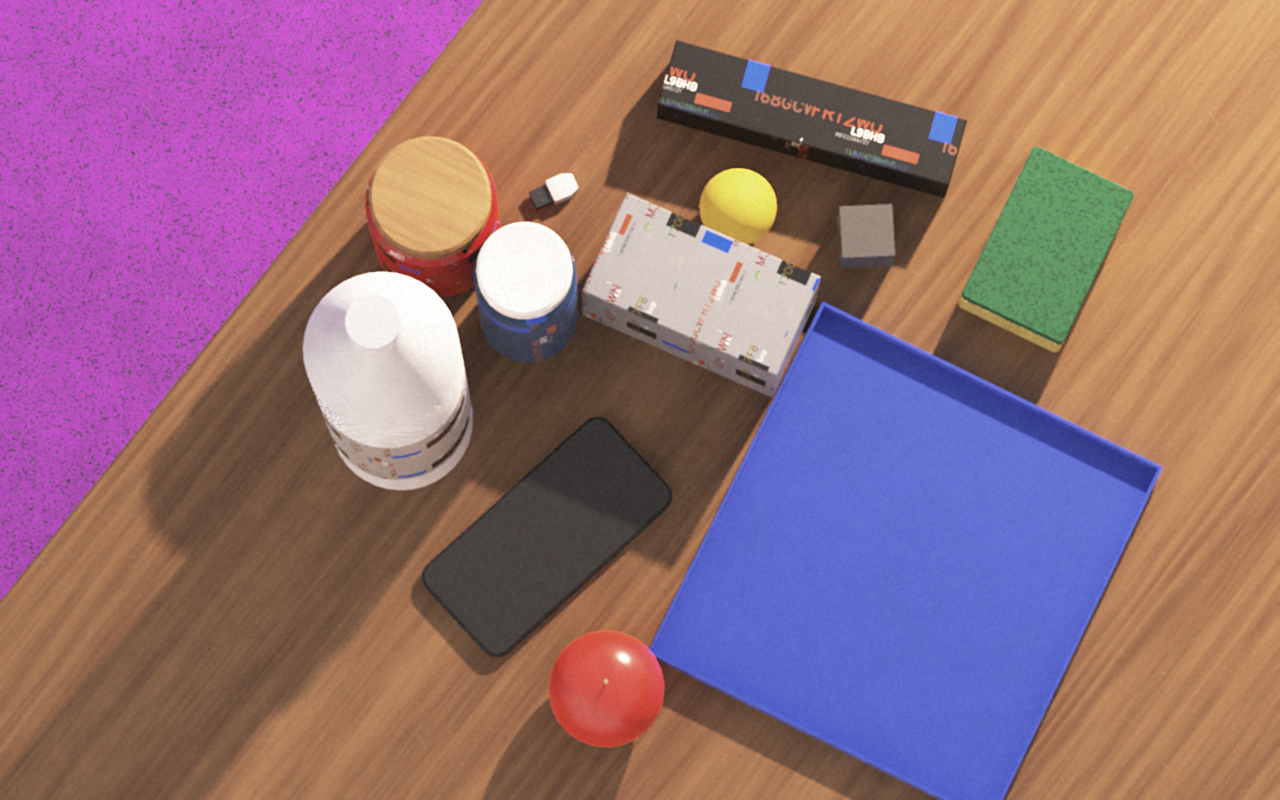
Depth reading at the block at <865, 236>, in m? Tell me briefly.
2.6 m or so.
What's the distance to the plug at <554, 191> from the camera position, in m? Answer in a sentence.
Its depth is about 2.6 m.
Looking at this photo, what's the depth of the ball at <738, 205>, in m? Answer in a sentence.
It's 2.6 m away.
